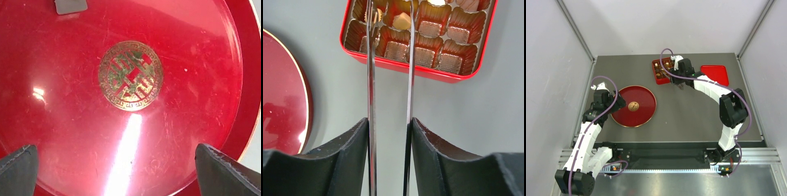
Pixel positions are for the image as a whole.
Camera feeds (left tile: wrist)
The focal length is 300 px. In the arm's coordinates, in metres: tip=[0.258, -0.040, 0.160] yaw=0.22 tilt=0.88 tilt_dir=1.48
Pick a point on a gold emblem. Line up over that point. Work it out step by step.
Gold emblem: at (129, 75)
Going straight down, the gripper lands at: (65, 127)
Offset right in the image ≈ 0.066 m
Offset up in the image ≈ 0.051 m
Image right, in the arm's axes = (cos(yaw), sin(yaw)) = (cos(0.22), sin(0.22)) = (0.976, 0.218)
Image up, in the arm's axes = (-sin(yaw), cos(yaw)) = (-0.218, 0.976)
Move = offset right × image right + offset up × image up = 0.066 × (0.976, 0.218) + 0.051 × (-0.218, 0.976) = (0.053, 0.064) m
Target = tip + move = (0.258, -0.040) + (0.053, 0.064) = (0.311, 0.024) m
Length of the move = √(0.053² + 0.064²) = 0.083 m
Lined up to begin with (within 0.02 m)? 0.083 ≥ 0.02, so no
